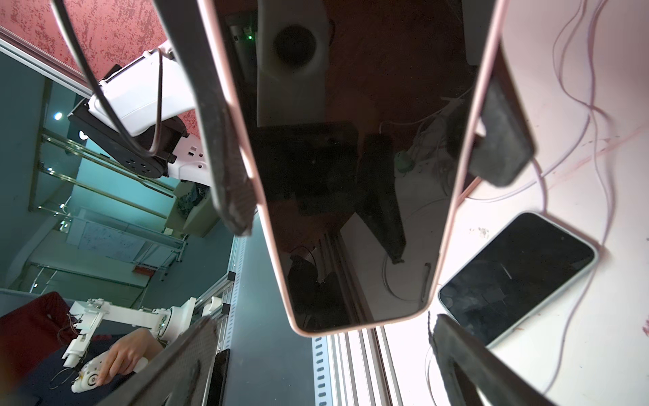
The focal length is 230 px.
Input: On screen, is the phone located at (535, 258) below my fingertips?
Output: No.
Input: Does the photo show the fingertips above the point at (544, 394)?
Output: Yes.
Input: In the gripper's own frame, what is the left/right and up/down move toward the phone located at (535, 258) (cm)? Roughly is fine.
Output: It's 23 cm to the right and 8 cm down in the gripper's frame.
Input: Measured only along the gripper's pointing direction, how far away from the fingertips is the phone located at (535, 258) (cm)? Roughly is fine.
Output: 13 cm or so.
